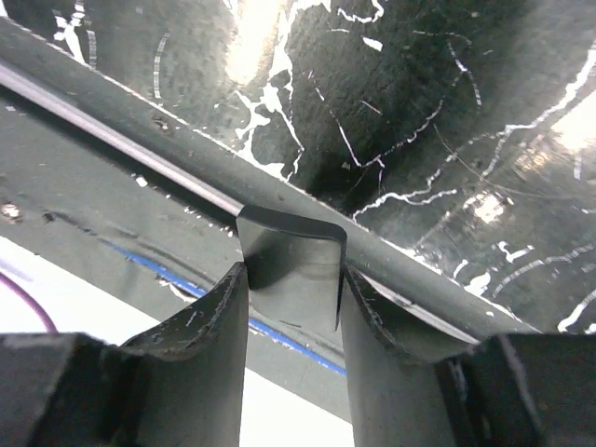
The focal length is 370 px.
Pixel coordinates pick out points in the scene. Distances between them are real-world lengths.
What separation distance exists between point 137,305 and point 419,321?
8.65 inches

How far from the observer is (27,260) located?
0.866 feet

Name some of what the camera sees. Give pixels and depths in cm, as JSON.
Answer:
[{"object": "thin dark curved plate", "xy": [291, 240], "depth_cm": 12.1}]

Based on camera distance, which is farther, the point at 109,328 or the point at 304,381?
the point at 109,328

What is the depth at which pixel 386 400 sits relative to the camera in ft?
0.22

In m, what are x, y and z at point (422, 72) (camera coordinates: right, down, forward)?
(0.037, -0.048, 0.112)

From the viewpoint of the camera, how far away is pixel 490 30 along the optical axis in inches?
3.92

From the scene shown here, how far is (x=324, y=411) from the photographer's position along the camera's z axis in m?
0.27

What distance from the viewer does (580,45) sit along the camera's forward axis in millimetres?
96

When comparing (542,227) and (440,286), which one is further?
(440,286)

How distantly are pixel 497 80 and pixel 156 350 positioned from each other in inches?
4.51

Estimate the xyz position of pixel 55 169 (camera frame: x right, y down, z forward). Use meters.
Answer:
(-0.130, -0.031, 0.190)

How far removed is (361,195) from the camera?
14.6cm

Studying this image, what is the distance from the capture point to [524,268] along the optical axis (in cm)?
14.5

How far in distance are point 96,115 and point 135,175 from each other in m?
0.03

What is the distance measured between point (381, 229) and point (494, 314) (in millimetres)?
81

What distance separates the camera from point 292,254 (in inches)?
4.95

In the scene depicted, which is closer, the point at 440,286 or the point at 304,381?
the point at 440,286
